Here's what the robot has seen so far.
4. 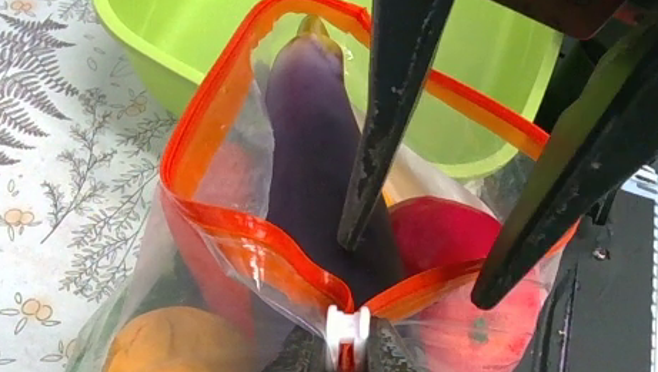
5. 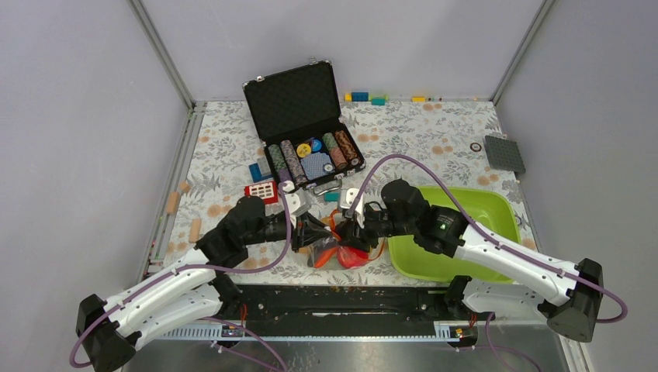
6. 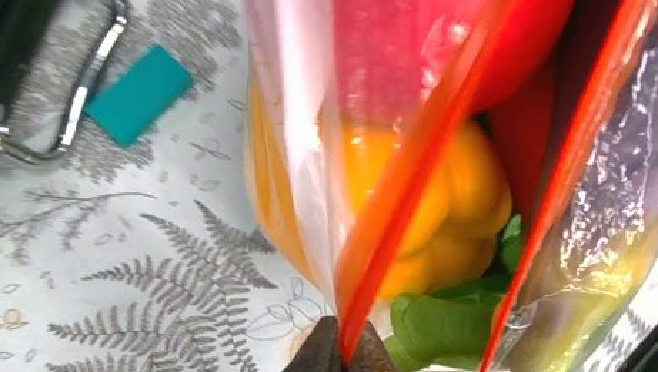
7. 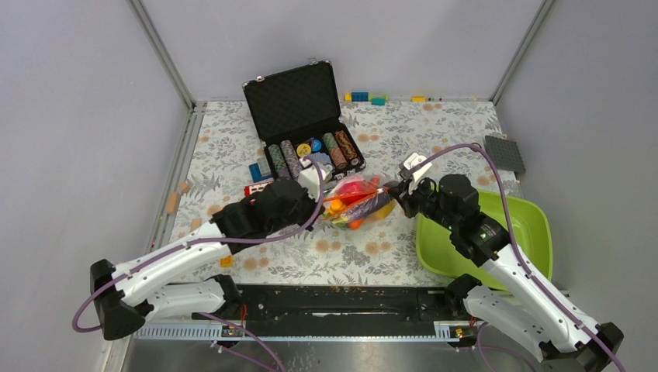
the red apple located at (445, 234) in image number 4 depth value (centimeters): 20.8
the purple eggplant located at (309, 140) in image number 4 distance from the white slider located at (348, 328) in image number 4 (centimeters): 7.1
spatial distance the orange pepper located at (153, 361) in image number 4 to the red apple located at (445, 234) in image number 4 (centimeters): 10.3
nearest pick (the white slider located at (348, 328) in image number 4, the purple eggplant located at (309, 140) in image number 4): white slider
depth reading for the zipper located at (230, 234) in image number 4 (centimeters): 12.7
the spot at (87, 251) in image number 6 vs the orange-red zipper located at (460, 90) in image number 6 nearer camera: orange-red zipper located at (460, 90) in image number 6
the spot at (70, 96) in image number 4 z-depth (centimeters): 42.6
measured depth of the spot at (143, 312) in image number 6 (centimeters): 30.9
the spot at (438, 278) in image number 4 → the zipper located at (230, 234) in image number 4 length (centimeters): 6.2
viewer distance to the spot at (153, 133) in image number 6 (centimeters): 32.6
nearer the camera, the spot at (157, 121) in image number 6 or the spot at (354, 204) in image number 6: spot at (354, 204) in image number 6
